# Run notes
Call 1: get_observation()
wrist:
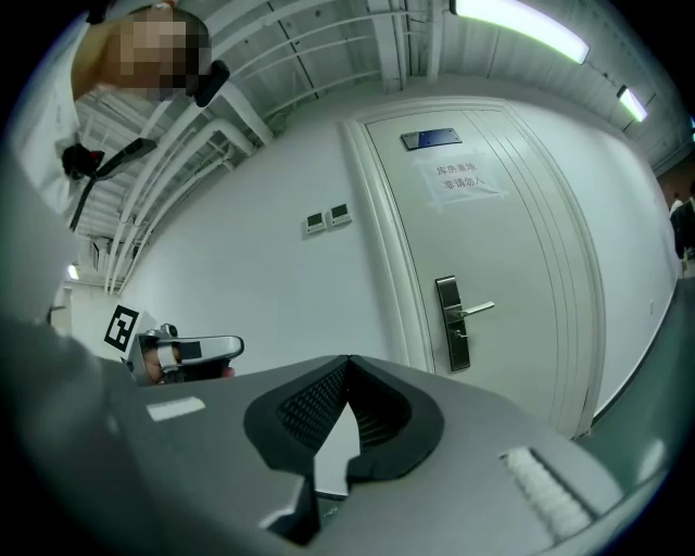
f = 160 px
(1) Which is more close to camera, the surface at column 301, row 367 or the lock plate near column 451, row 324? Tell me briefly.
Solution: The surface at column 301, row 367, it seems.
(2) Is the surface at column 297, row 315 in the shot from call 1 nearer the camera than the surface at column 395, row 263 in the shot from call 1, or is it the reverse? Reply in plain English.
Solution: Should be the surface at column 395, row 263 in the shot from call 1.
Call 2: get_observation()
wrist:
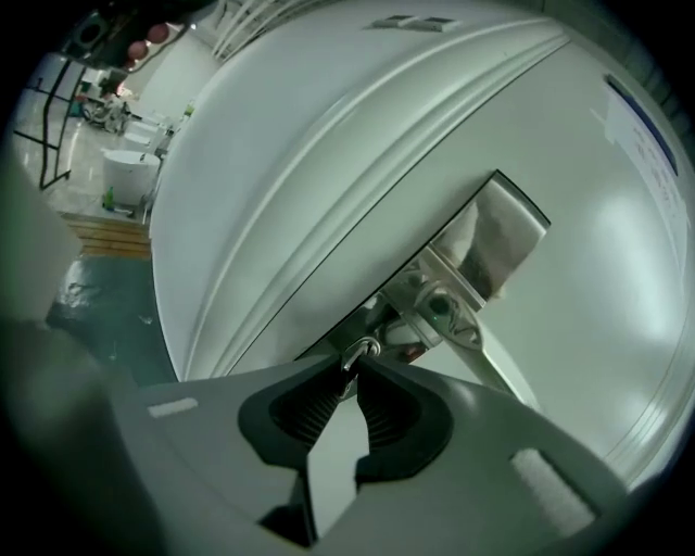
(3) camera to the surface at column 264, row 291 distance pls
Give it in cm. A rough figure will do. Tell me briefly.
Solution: 19 cm, roughly.
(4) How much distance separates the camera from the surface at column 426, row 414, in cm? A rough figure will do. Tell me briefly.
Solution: Roughly 4 cm from the viewpoint.
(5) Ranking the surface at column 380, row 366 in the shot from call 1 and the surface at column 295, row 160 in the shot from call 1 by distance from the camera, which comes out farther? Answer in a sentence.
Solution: It's the surface at column 295, row 160 in the shot from call 1.
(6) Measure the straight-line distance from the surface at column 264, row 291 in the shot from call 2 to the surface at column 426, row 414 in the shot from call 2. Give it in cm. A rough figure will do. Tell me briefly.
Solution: Approximately 19 cm.
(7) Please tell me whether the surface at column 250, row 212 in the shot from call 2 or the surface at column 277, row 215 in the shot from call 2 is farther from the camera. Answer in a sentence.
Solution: It would be the surface at column 250, row 212 in the shot from call 2.
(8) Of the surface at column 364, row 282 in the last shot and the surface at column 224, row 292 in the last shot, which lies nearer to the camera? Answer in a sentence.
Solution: The surface at column 364, row 282 in the last shot is the nearer one.
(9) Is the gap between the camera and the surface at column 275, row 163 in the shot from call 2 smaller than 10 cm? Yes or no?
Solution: no
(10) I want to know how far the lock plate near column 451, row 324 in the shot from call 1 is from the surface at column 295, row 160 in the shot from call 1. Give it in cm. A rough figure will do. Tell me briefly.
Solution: Estimated: 104 cm.
